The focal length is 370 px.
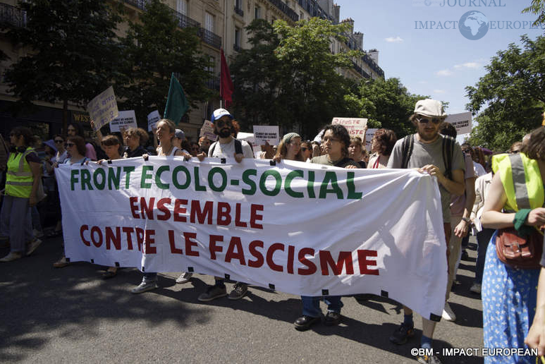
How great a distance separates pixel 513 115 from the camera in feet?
82.1

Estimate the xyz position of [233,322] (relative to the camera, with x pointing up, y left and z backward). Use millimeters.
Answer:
(-1344, 380, -3529)

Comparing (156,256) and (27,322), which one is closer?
(27,322)

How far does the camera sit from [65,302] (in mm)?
3902

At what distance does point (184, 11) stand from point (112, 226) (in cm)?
2411

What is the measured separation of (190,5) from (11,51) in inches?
505

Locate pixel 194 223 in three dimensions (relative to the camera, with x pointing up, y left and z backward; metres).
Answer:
(-0.46, 0.86, -4.08)

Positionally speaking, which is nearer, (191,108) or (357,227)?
(357,227)

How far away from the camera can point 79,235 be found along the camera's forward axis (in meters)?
4.84

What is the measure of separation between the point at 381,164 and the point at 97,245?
3728 millimetres

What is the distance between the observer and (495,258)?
80.7 inches

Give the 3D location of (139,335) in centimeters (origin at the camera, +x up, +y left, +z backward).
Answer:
(-134, 117, -321)

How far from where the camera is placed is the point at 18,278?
4625 mm

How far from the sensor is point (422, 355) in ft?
9.40

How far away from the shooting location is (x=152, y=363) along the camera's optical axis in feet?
9.15

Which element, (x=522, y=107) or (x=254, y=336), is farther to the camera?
(x=522, y=107)

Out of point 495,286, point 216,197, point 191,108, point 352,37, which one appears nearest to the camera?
point 495,286

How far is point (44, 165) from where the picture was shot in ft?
25.5

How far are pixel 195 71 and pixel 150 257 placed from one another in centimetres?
1558

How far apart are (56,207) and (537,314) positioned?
818 centimetres

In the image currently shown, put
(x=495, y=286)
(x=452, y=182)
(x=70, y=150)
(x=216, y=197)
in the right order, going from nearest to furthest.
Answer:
1. (x=495, y=286)
2. (x=452, y=182)
3. (x=216, y=197)
4. (x=70, y=150)

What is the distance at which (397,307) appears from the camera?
4.11 metres

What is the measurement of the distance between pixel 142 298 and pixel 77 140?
2.50 metres
